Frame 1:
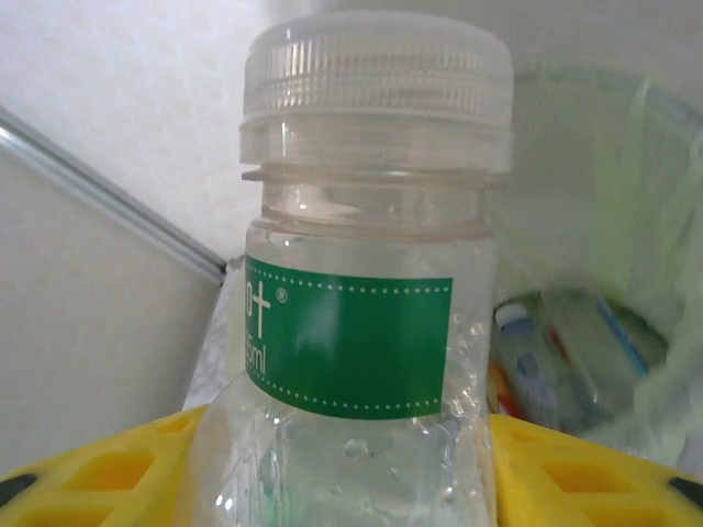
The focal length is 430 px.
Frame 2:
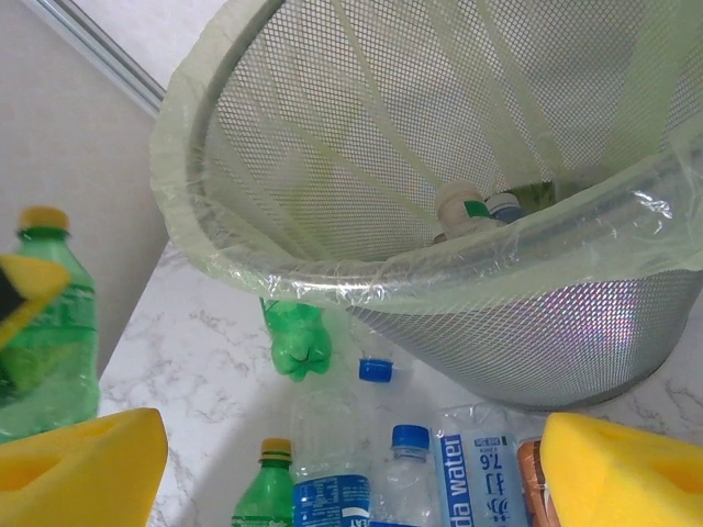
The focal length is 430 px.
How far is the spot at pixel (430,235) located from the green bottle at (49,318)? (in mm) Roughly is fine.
That's roughly 318 mm.
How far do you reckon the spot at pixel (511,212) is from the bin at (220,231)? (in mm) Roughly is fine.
Looks like 298 mm.
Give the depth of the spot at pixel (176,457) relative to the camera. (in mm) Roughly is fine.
498 mm or so.
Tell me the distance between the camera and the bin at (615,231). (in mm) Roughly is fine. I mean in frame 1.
Approximately 319 mm.
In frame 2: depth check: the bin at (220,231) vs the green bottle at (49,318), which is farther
The green bottle sits farther back.
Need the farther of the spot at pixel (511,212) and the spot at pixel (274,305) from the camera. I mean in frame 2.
The spot at pixel (274,305) is farther.
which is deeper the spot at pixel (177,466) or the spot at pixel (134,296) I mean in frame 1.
The farther one is the spot at pixel (134,296).
